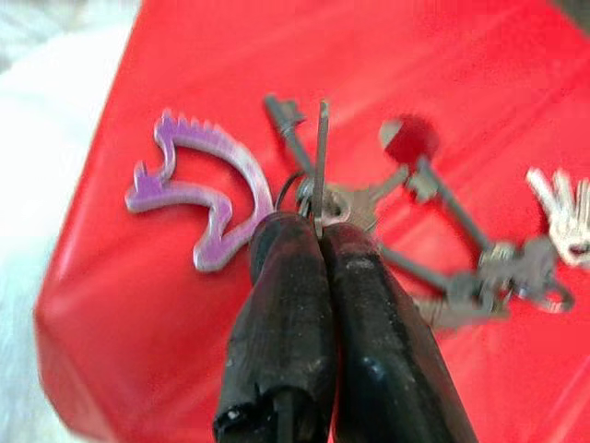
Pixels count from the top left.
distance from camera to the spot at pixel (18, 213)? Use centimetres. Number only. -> 49.3
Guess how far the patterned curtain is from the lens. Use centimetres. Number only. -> Not in this picture.
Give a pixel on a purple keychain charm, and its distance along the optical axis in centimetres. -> (198, 189), 13.1 centimetres
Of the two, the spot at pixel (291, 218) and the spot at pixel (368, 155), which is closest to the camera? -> spot at pixel (291, 218)
